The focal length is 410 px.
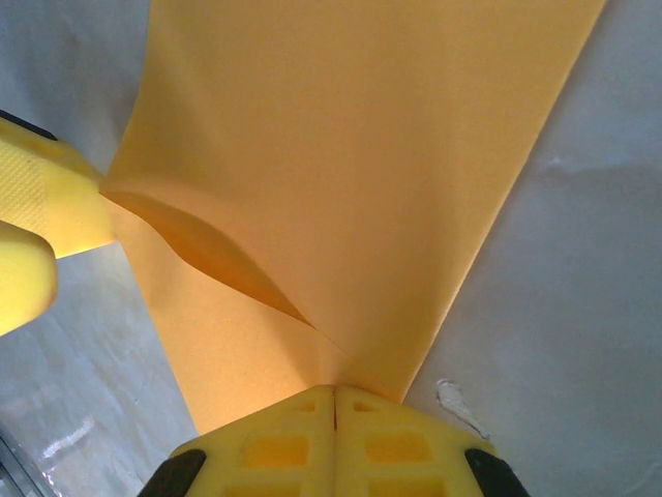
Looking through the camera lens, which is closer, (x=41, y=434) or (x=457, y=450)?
(x=457, y=450)

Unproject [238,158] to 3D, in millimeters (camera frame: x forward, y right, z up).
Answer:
(94, -21, 22)

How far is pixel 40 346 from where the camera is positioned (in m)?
0.194

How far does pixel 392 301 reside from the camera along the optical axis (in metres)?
0.080

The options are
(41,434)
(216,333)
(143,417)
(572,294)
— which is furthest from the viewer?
(41,434)

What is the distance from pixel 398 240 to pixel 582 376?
0.037 m

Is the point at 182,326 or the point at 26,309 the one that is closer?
the point at 26,309

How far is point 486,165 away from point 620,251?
23 mm

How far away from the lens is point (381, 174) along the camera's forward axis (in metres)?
0.076

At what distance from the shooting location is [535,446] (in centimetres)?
7.0

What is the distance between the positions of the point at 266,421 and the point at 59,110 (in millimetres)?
130

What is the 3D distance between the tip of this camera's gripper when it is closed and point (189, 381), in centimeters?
5.3

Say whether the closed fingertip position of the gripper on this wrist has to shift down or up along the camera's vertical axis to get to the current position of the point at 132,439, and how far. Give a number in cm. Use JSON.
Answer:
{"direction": "down", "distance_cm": 3.8}

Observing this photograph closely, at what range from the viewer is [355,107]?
0.248ft

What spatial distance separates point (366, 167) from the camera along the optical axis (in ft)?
0.252

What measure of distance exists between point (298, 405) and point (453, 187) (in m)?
0.050

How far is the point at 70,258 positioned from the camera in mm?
156

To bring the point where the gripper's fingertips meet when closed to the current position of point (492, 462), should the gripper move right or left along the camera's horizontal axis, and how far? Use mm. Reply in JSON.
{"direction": "right", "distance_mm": 24}

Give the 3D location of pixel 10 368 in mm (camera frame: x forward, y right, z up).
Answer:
(228, -181, -65)

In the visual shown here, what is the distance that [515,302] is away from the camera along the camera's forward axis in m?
0.067

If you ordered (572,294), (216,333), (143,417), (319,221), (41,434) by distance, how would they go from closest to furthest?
(572,294)
(319,221)
(216,333)
(143,417)
(41,434)

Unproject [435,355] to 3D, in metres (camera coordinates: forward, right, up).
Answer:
(0.077, 0.020, -0.020)

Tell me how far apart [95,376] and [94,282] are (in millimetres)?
45

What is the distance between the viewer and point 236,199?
0.317 ft

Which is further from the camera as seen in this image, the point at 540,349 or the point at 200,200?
the point at 200,200

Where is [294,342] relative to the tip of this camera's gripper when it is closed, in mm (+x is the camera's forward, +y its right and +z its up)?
(1, -9, 15)
